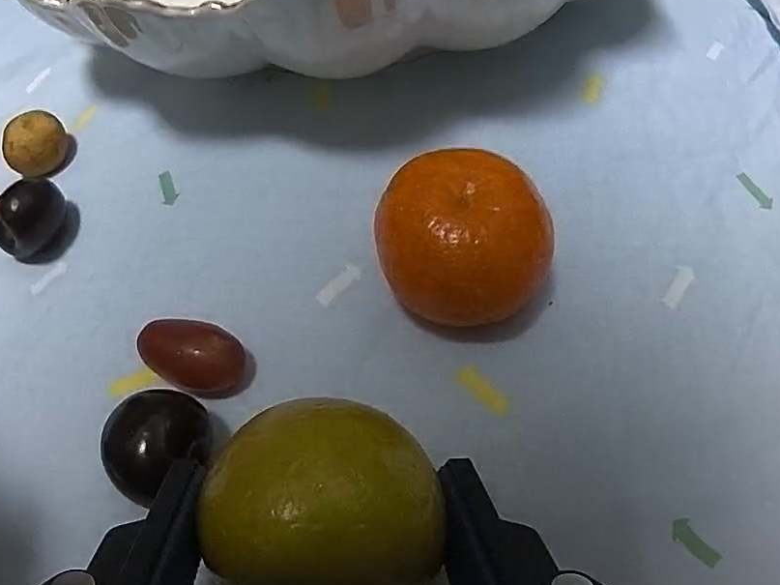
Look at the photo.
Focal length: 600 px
Ignore everything else; how wide is the bright orange mandarin near (463, 237) (cm)?
Answer:
4.3 cm.
What's the camera's distance to the red oval grape near (192, 358) (cm)?
Answer:
14.7 cm.
How far does the camera sit from the large yellow-green citrus fruit near (323, 508) (cm)?
Answer:
9.2 cm.
Say the depth of the dark round plum near (154, 445). [cm]
Answer:
12.9 cm.
